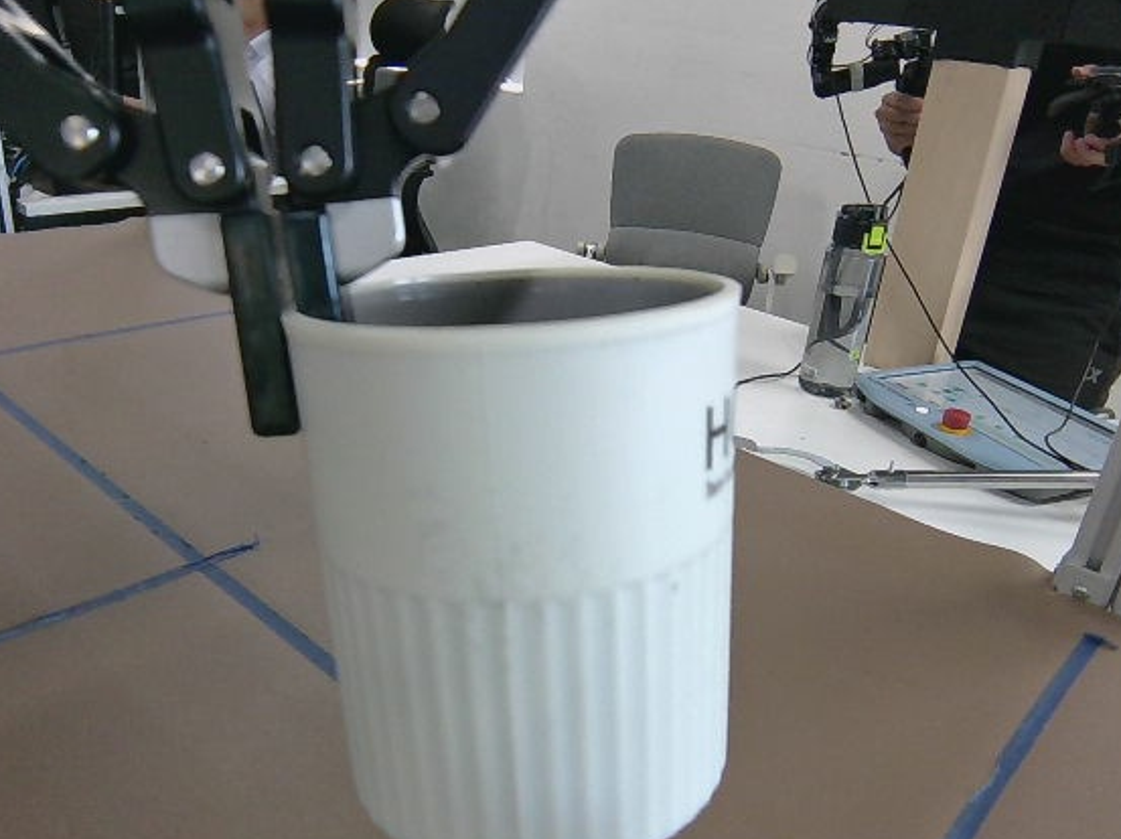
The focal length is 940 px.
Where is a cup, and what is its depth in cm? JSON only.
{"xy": [519, 448], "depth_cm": 15.5}
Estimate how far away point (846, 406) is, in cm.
115.5
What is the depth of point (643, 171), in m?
2.447
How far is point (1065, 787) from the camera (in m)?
0.443
